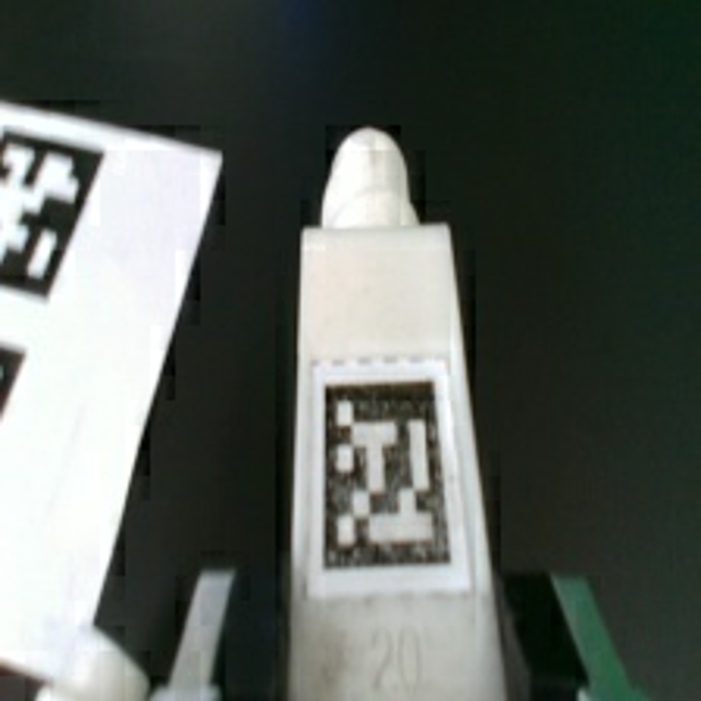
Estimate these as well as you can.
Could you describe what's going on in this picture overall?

A pale, narrow piece with a rounded tip and a black-and-white square-patterned marker extends up the middle of the view against a dark background. On the left is part of a white sheet or board with similar printed markers. Blurry pale, dark and green parts show along the bottom edge.

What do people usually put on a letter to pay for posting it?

A postage stamp

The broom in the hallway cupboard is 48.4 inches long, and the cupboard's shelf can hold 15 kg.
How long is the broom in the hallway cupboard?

48.4 inches

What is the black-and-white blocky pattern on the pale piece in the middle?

It looks like a printed fiducial marker, the kind a camera can recognise.

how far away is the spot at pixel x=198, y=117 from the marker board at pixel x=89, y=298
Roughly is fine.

7 cm

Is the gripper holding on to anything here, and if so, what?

Nothing that can be clearly seen.

